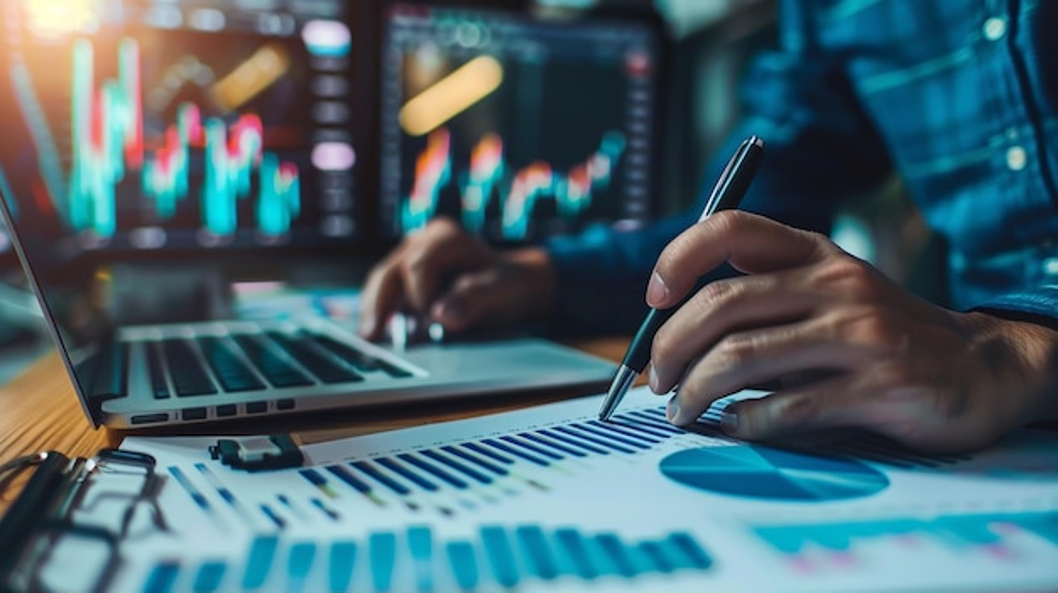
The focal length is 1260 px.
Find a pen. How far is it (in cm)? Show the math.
Location: (656, 318)
Edges: (602, 419), (758, 139)
Size in pixels = √((758 − 602)² + (419 − 139)²) = 321 px
Real size ≈ 12.5 cm
Depth = focal length × real size ÷ size in pixels = 1260 × 12.5 ÷ 321 = 49.1 cm
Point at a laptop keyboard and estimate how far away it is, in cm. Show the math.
Location: (259, 362)
Edges: (151, 365), (408, 372)
Size in pixels = √((408 − 151)² + (372 − 365)²) = 257 px
Real size ≈ 12.0 cm
Depth = focal length × real size ÷ size in pixels = 1260 × 12.0 ÷ 257 = 58.8 cm
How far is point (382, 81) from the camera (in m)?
0.87
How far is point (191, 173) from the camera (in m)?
0.83
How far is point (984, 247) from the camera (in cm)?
70.9
